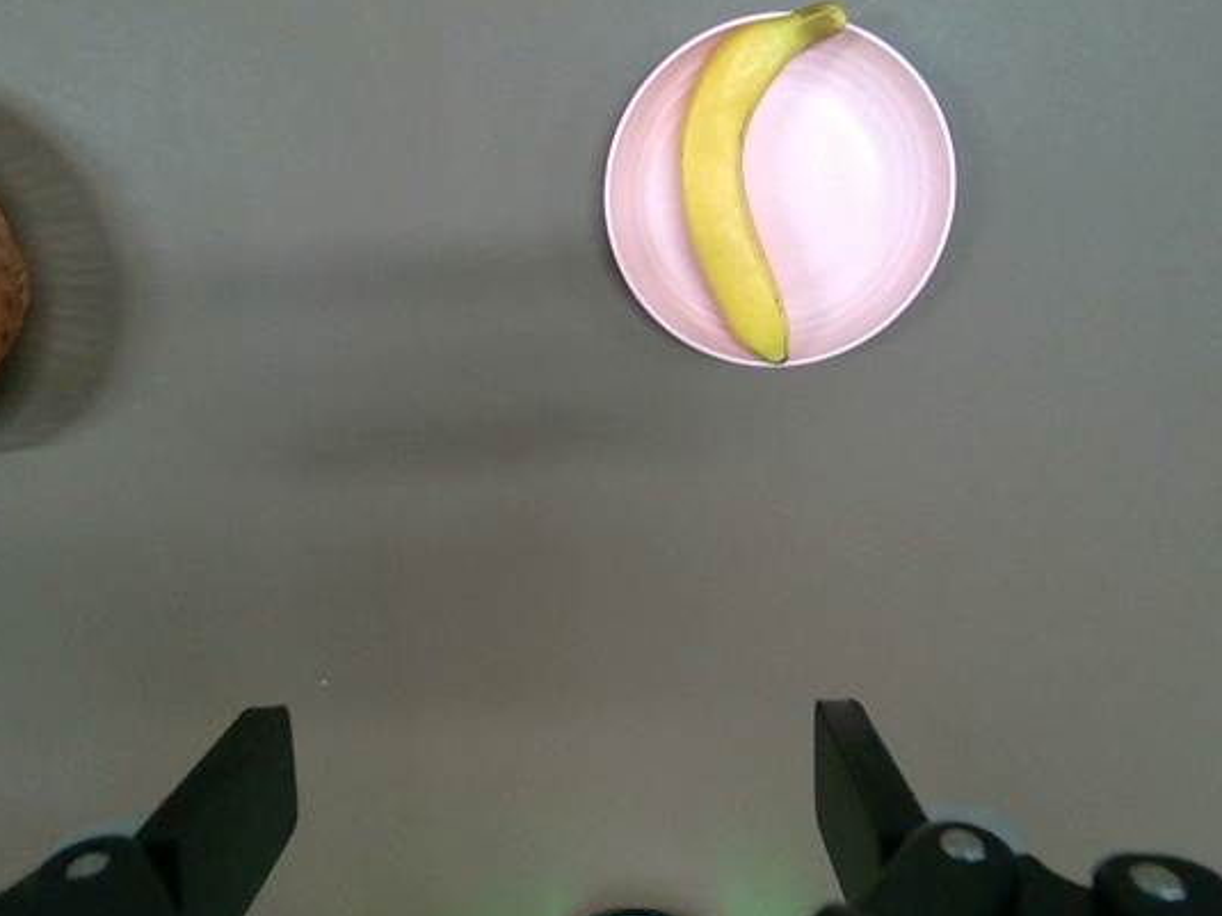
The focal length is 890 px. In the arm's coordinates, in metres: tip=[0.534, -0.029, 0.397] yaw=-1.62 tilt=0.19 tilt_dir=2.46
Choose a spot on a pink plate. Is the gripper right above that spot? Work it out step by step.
Pink plate: pixel (848, 149)
Spot straight below the gripper: (660, 326)
Offset right in the picture ~ 0.105 m
Offset up in the picture ~ 0.100 m
Picture right, in the arm's axes = (cos(yaw), sin(yaw)) = (cos(-1.62), sin(-1.62)) = (-0.049, -0.999)
Picture up, in the arm's axes = (-sin(yaw), cos(yaw)) = (0.999, -0.049)
Move = offset right * picture right + offset up * picture up = 0.105 * (-0.049, -0.999) + 0.100 * (0.999, -0.049) = (0.095, -0.110) m
Goal = tip + move = (0.534, -0.029) + (0.095, -0.110) = (0.629, -0.139) m
Distance to move = sqrt(0.095**2 + (-0.110)**2) = 0.145 m
Lined up (within 0.02 m)? 0.145 >= 0.02, so no
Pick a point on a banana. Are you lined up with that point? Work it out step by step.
Banana: pixel (748, 60)
Spot straight below the gripper: (660, 326)
Offset right in the picture ~ 0.046 m
Offset up in the picture ~ 0.145 m
Picture right, in the arm's axes = (cos(yaw), sin(yaw)) = (cos(-1.62), sin(-1.62)) = (-0.049, -0.999)
Picture up, in the arm's axes = (-sin(yaw), cos(yaw)) = (0.999, -0.049)
Move = offset right * picture right + offset up * picture up = 0.046 * (-0.049, -0.999) + 0.145 * (0.999, -0.049) = (0.143, -0.053) m
Goal = tip + move = (0.534, -0.029) + (0.143, -0.053) = (0.677, -0.082) m
Distance to move = sqrt(0.143**2 + (-0.053)**2) = 0.153 m
Lined up (within 0.02 m)? 0.153 >= 0.02, so no
